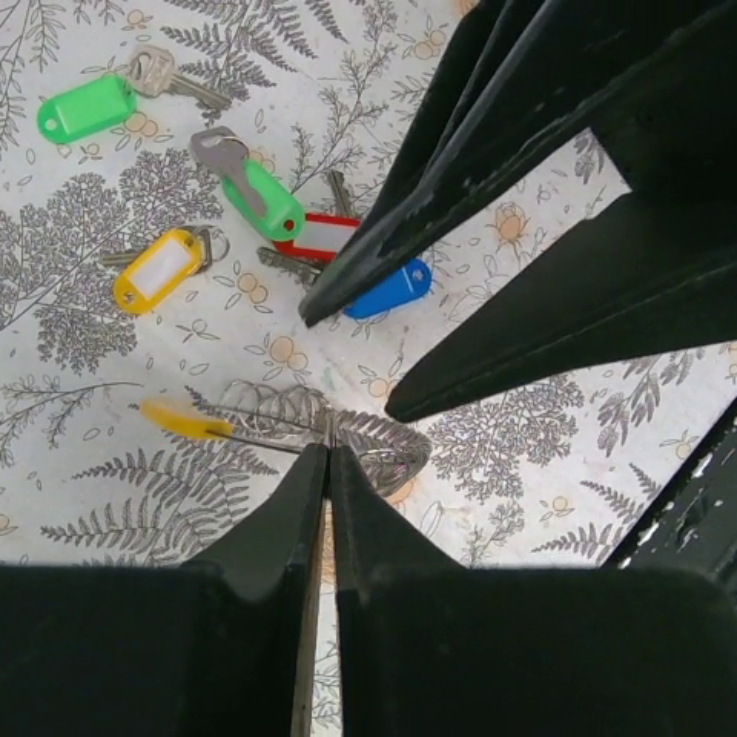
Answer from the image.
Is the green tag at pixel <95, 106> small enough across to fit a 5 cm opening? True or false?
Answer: true
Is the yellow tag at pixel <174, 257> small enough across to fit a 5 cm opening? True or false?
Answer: true
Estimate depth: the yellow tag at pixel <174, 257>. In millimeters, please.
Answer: 283 mm, roughly.
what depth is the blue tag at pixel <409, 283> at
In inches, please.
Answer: It's about 11.6 in away.
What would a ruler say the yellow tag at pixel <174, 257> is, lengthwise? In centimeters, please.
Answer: I'd guess 4.9 cm.
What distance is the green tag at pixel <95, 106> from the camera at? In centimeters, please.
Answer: It's roughly 28.3 cm from the lens.
